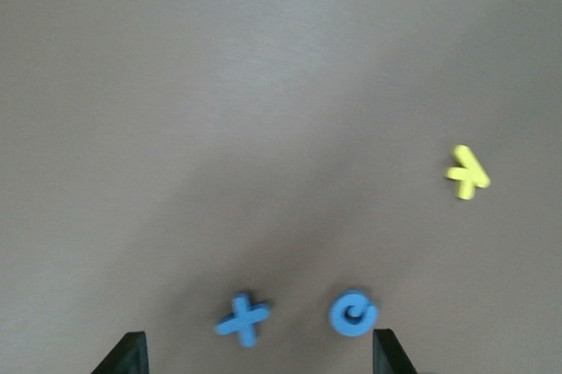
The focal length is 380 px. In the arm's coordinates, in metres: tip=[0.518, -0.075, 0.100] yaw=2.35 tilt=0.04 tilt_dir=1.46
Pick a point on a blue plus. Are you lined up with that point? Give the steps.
Blue plus: pixel (246, 315)
Where the gripper would land: (266, 260)
Gap right in the picture ≈ -0.015 m
Gap up in the picture ≈ -0.038 m
Picture right, in the arm's axes = (cos(yaw), sin(yaw)) = (cos(2.35), sin(2.35)) = (-0.703, 0.711)
Picture up, in the arm's axes = (-sin(yaw), cos(yaw)) = (-0.711, -0.703)
Move = gap right × picture right + gap up × picture up = -0.015 × (-0.703, 0.711) + (-0.038) × (-0.711, -0.703) = (0.038, 0.016) m
New position = tip + move = (0.518, -0.075) + (0.038, 0.016) = (0.556, -0.059) m
Distance to move = √(0.038² + 0.016²) = 0.041 m
Lined up (within 0.02 m)? 0.041 ≥ 0.02, so no
